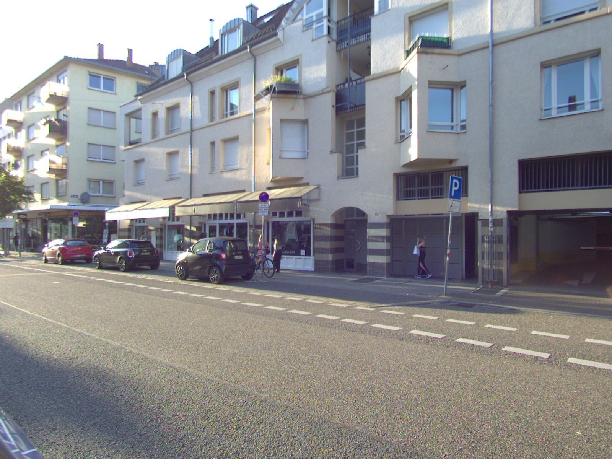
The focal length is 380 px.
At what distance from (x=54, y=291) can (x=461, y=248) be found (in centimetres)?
1296

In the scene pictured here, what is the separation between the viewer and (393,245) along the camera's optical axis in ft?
50.6

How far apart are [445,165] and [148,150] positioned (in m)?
19.0

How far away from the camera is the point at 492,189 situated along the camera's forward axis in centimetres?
1181

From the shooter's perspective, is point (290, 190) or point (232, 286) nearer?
point (232, 286)

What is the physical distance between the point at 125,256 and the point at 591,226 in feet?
82.3

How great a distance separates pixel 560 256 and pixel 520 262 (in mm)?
6330

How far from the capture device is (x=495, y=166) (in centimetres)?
1189

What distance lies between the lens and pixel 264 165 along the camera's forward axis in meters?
18.0

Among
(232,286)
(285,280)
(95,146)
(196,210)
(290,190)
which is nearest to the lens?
(232,286)

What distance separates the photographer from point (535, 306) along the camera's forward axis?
8.95 meters

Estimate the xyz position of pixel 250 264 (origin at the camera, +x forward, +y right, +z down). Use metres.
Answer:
(13.72, -1.99, 1.21)

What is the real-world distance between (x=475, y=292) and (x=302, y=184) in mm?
8607

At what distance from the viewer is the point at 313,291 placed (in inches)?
447

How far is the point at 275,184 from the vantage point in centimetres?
1756

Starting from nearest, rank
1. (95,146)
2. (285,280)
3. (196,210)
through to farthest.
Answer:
(285,280) → (196,210) → (95,146)

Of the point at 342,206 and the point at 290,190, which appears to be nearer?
the point at 342,206

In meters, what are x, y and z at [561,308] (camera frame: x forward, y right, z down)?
(8.55, 5.67, 1.71)

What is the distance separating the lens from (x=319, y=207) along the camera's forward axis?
16.0 metres

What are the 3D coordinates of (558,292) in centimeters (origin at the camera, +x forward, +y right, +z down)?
(1057, 693, 167)

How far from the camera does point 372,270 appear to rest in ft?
47.3

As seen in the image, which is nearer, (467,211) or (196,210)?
(467,211)

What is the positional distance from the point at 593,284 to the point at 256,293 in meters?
10.5
